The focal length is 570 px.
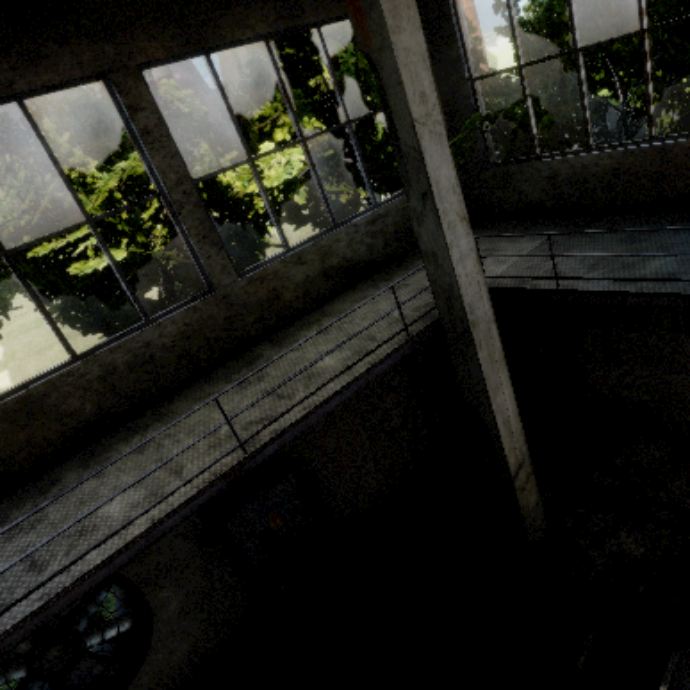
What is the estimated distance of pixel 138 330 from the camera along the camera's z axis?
7.59 metres

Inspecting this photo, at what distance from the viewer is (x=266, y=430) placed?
5999mm

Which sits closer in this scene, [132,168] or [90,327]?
[132,168]

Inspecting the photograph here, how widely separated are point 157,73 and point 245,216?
7849 cm

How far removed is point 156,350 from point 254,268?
1770 mm

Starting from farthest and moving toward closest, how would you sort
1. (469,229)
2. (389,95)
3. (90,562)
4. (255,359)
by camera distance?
(255,359) → (469,229) → (389,95) → (90,562)

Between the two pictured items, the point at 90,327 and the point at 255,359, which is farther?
the point at 90,327

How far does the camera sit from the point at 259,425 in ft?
20.2

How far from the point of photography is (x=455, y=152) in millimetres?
9982

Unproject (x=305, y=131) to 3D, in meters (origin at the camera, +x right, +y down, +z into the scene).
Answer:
(-1.07, -6.79, 19.69)

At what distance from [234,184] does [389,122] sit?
7.97 meters

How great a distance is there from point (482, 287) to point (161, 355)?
4.13 meters

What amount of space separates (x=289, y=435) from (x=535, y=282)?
11.7ft

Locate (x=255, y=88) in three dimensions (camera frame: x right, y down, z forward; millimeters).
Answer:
(-2673, -8226, 20277)

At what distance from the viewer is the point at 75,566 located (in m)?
5.02

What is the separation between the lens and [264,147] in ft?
44.0

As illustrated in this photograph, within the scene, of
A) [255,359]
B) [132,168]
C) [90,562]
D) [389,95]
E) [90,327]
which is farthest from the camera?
[90,327]

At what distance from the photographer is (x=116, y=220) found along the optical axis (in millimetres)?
12343

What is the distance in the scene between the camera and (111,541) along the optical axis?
204 inches

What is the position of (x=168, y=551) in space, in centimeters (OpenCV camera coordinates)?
(-233, 284, 793)

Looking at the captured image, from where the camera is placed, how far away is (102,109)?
1317cm

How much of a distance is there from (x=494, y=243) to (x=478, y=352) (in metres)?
2.81

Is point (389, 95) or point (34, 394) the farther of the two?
point (34, 394)
